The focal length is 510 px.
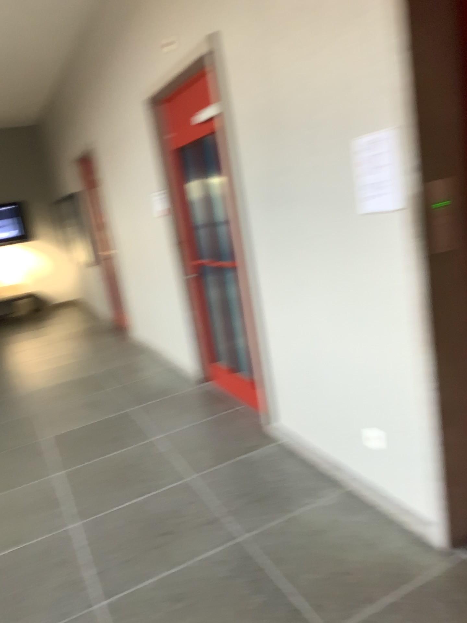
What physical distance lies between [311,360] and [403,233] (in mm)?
1057

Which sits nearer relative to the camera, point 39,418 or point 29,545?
point 29,545

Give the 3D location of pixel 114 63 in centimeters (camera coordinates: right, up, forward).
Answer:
(-115, 235, 492)

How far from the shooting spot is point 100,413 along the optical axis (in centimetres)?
423

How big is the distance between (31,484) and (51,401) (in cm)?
155

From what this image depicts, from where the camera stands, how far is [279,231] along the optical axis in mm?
2828

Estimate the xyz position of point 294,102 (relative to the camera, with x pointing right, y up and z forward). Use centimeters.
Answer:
(28, 98, 243)

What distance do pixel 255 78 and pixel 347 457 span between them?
81.0 inches

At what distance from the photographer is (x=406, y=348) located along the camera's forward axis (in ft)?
7.00

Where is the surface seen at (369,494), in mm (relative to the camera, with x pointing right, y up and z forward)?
(674, -917, 2562)

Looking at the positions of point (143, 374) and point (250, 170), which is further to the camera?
point (143, 374)

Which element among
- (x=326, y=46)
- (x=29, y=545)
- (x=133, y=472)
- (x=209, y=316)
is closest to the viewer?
(x=326, y=46)

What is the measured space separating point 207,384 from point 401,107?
10.1 feet

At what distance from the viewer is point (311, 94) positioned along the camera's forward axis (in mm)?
2301

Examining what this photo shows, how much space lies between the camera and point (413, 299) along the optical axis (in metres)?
2.03

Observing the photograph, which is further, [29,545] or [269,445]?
[269,445]

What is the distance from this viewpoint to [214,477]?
9.78 feet

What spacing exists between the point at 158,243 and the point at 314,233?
105 inches

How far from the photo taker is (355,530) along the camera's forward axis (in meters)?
2.34

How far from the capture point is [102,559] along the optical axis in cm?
243

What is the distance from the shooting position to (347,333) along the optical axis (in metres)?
2.48

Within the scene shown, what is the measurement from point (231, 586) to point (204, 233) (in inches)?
106

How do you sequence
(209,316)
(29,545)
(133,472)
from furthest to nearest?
(209,316)
(133,472)
(29,545)
